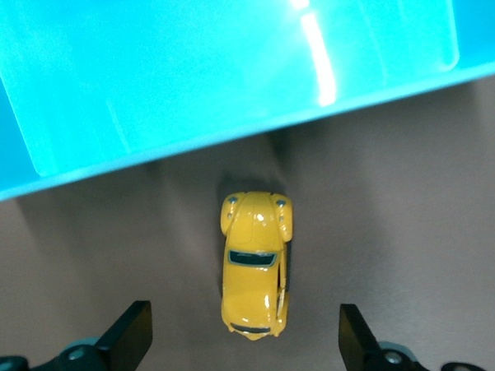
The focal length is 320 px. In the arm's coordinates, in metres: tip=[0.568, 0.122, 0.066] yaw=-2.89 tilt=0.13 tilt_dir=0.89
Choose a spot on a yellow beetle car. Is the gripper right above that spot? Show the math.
Yellow beetle car: pixel (257, 218)
Going straight down, the gripper lands at: (256, 290)
Error right in the picture ≈ 0.000 m
Error up in the picture ≈ 0.043 m
Picture right, in the arm's axes = (cos(yaw), sin(yaw)) = (cos(-2.89), sin(-2.89)) = (-0.969, -0.249)
Picture up, in the arm's axes = (-sin(yaw), cos(yaw)) = (0.249, -0.969)
Move = error right · picture right + error up · picture up = 0.000 · (-0.969, -0.249) + 0.043 · (0.249, -0.969) = (0.011, -0.042) m
New position = tip + move = (0.568, 0.122) + (0.011, -0.042) = (0.579, 0.080) m
Length of the move = √(0.011² + (-0.042)²) = 0.043 m
Lined up (within 0.02 m)? 0.043 ≥ 0.02, so no
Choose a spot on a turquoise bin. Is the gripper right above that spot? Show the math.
Turquoise bin: pixel (118, 84)
Going straight down, the gripper lands at: (256, 290)
Error right in the picture ≈ -0.095 m
Error up in the picture ≈ 0.133 m
Picture right, in the arm's axes = (cos(yaw), sin(yaw)) = (cos(-2.89), sin(-2.89)) = (-0.969, -0.249)
Picture up, in the arm's axes = (-sin(yaw), cos(yaw)) = (0.249, -0.969)
Move = error right · picture right + error up · picture up = -0.095 · (-0.969, -0.249) + 0.133 · (0.249, -0.969) = (0.125, -0.105) m
New position = tip + move = (0.568, 0.122) + (0.125, -0.105) = (0.693, 0.017) m
Length of the move = √(0.125² + (-0.105)²) = 0.163 m
Lined up (within 0.02 m)? 0.163 ≥ 0.02, so no
